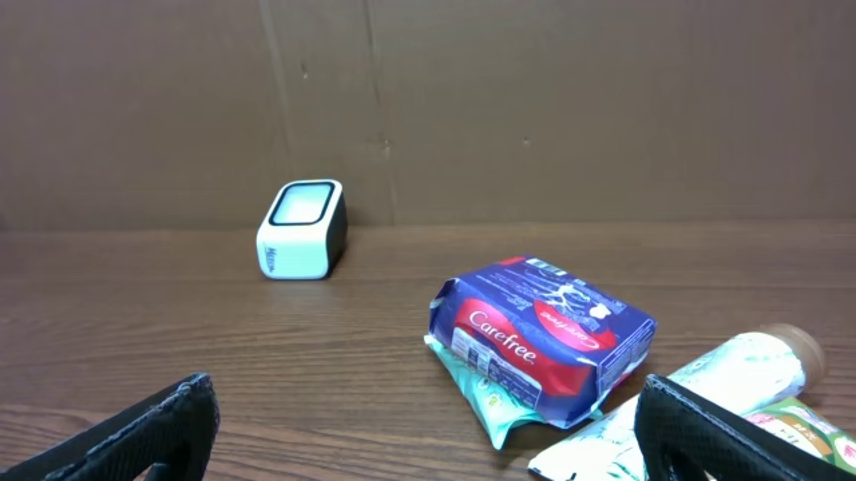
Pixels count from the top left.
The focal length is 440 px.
sideways move needed to align with the white tube at (709, 378) in centimetres?
Answer:
right by 18.5
Is the purple-and-red Carefree pack at (542, 329) positioned to the left or right of the gripper in this frame?
Answer:
right
How far across, left or right, is the white barcode scanner at (304, 227) from the jaws in centimetres?
Answer:
left by 14.6
Is the white tube at (709, 378) beyond where the jaws end up after a 9.6 centimeters advance along their pointing direction? Return a boolean.
Answer:
True
How far does the TCP still need to travel forward to reach the level of the white barcode scanner at (304, 227) in centimetres?
Answer:
40.4
